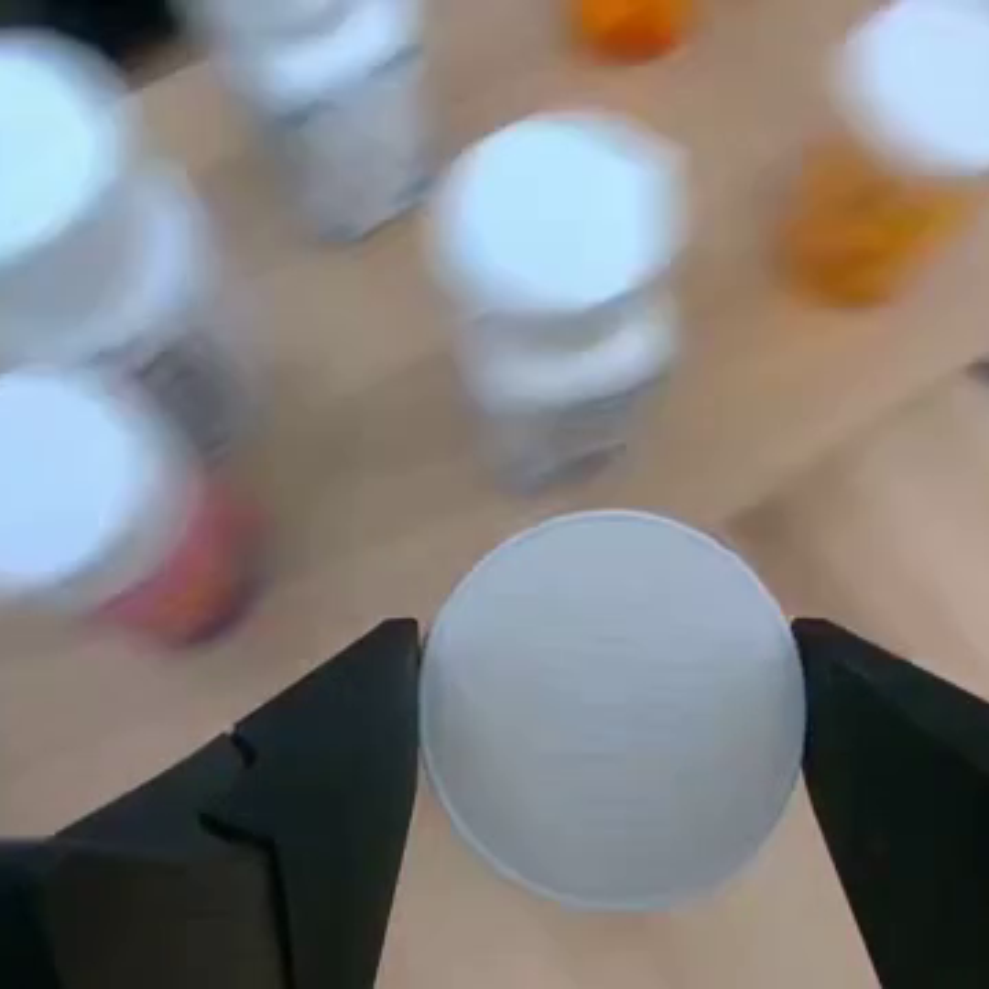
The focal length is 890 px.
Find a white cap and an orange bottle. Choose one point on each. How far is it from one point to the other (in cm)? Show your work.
White cap: pixel (614, 699), depth ~ 10.1 cm
Orange bottle: pixel (951, 70), depth ~ 19.0 cm
Gap across the image ~ 14.1 cm
Depth gap = 19.0 - 10.1 = 8.9 cm
Distance = sqrt(gap across the image**2 + depth gap**2) = sqrt(14.1**2 + 8.9**2) = 16.7 cm
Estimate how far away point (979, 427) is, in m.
0.393
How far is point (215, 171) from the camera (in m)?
0.250
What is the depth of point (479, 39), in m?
0.268
